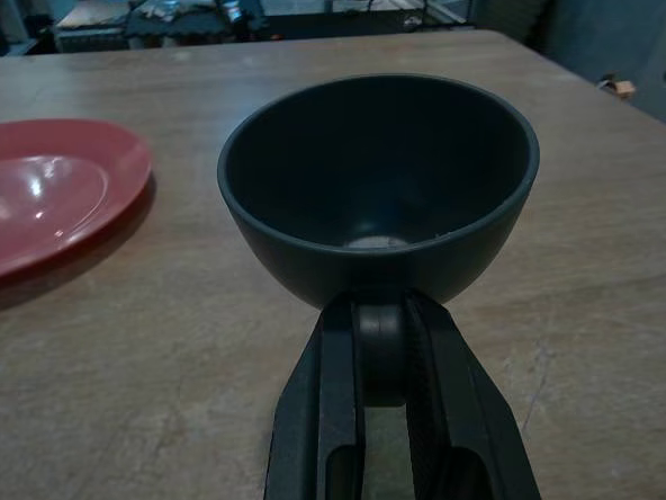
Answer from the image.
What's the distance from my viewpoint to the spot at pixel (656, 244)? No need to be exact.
Estimated at 25 cm.
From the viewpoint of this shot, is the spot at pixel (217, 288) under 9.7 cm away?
no
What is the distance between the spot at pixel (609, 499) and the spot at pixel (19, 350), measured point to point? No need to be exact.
About 23 cm.
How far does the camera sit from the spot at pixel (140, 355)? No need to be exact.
Roughly 19 cm from the viewpoint.
